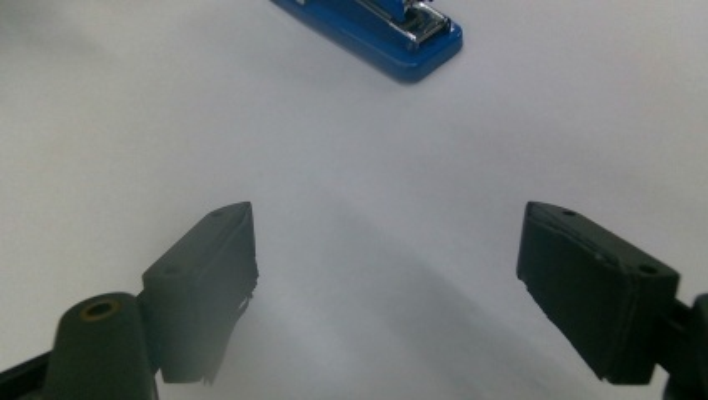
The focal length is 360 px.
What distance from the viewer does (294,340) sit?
0.133m

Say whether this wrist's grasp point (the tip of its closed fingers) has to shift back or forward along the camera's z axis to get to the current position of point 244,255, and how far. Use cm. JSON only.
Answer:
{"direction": "back", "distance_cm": 2.4}

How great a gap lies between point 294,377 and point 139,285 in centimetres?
7.4

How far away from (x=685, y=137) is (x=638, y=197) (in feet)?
0.140

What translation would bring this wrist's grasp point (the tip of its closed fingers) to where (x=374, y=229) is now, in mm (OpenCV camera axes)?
(0, 4, 40)

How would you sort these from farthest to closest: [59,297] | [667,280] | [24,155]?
[24,155] > [59,297] > [667,280]

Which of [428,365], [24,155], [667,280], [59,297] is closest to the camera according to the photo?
[667,280]

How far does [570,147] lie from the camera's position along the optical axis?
164mm

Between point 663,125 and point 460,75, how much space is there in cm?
9.6

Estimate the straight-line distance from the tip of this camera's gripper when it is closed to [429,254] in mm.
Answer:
42

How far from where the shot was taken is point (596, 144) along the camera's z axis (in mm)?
164

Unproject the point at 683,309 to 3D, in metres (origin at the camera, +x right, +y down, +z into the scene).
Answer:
(0.059, 0.019, 0.064)

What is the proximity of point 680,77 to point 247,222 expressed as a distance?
218 millimetres

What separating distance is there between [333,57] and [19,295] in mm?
183

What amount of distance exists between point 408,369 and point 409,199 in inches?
2.66

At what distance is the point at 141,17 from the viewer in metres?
0.233

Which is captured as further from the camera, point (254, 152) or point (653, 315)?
point (254, 152)

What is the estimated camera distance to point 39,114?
19.7cm

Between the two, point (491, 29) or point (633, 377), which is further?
point (491, 29)

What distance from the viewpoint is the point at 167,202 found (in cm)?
16.5

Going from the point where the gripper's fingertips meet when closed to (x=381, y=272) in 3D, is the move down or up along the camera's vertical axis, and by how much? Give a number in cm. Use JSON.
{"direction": "down", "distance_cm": 2.0}

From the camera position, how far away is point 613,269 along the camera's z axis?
6.6 centimetres

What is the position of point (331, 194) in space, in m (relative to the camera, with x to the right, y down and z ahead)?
(-0.009, -0.003, 0.161)

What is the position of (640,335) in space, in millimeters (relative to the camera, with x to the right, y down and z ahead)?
(52, 24, 65)

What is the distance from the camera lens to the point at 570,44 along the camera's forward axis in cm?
19.5

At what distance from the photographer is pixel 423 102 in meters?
0.183

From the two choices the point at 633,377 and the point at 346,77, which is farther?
the point at 346,77
